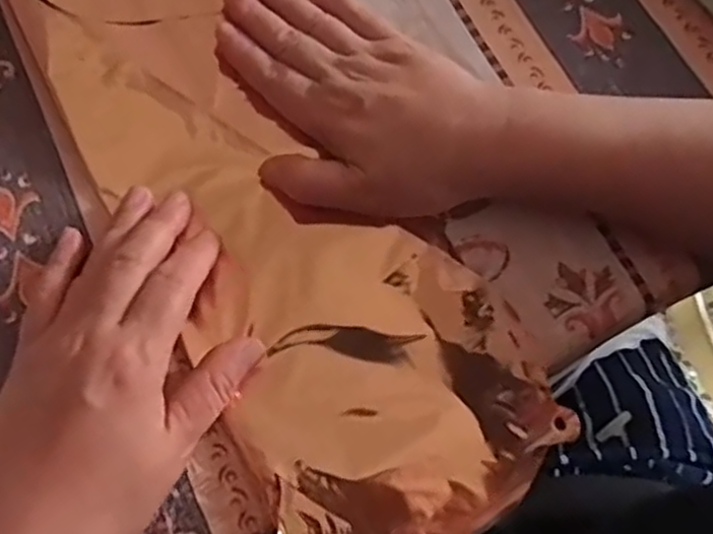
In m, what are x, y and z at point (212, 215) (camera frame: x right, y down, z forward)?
(-0.069, -0.025, 0.333)

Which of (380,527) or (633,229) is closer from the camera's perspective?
(380,527)

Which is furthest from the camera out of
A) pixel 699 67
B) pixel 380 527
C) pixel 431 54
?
pixel 699 67

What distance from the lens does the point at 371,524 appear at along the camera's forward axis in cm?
30.1

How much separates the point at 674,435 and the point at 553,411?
236 mm

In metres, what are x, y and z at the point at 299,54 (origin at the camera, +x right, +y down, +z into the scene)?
(-0.029, -0.105, 0.339)

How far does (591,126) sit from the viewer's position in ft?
1.022

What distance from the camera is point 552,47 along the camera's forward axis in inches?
14.70

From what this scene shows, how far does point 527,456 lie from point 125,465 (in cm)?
16.3

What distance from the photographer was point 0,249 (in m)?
0.318

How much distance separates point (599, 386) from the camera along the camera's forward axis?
518mm

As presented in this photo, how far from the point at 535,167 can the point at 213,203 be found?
0.149 m

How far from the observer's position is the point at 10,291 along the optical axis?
31.3cm

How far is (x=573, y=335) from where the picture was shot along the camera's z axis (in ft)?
1.096

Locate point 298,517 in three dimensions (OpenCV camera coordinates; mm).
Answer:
(-24, 100, 298)

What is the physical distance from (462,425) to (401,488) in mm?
36

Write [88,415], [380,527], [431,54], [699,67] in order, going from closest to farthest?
[88,415] → [380,527] → [431,54] → [699,67]

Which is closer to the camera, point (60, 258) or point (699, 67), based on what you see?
point (60, 258)

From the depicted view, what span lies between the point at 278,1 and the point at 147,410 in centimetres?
21.0

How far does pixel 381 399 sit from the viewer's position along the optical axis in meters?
0.313

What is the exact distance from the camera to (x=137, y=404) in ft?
0.880

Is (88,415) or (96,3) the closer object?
(88,415)

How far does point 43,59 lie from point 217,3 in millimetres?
93
